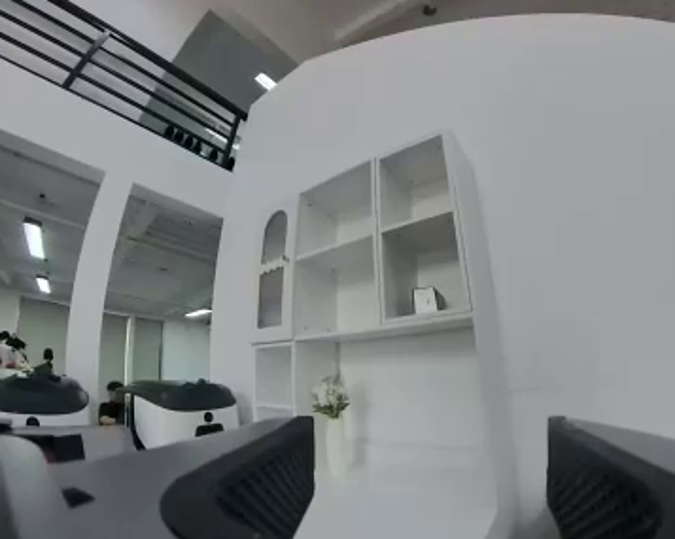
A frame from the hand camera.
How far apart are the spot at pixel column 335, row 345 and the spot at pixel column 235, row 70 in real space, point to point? The distance is about 4242 mm.
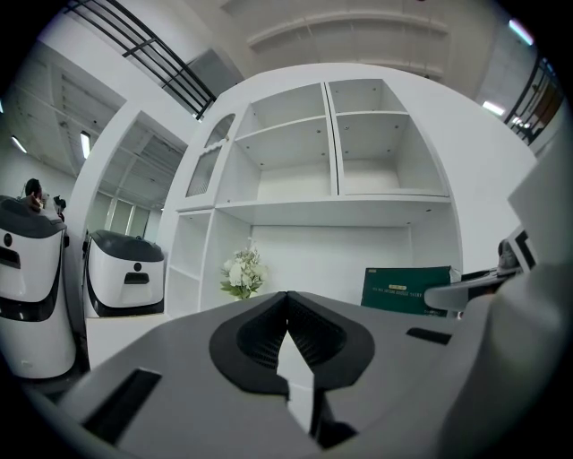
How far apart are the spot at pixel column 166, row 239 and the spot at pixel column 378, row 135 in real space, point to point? The distance is about 1602 mm.
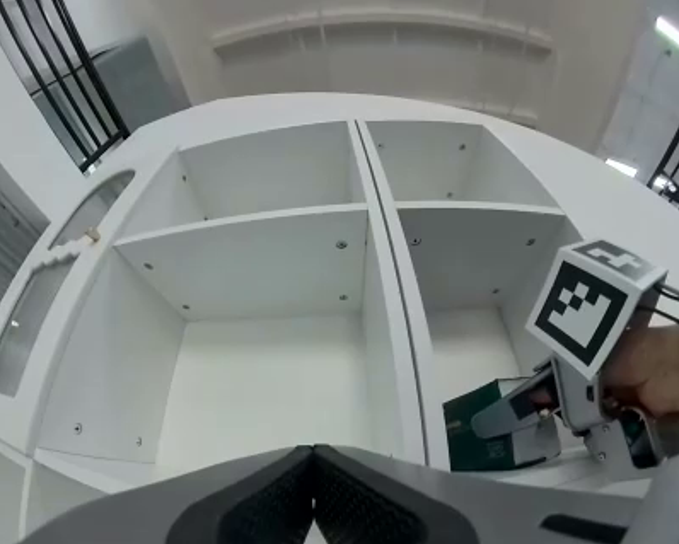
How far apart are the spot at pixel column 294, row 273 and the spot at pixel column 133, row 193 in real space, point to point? The distance is about 341 mm.
